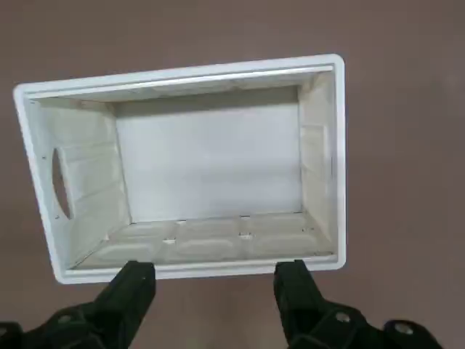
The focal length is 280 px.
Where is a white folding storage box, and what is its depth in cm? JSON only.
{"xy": [199, 171], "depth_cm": 56.3}
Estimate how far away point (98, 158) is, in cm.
50.2
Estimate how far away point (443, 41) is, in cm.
52.6
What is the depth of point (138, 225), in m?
0.57
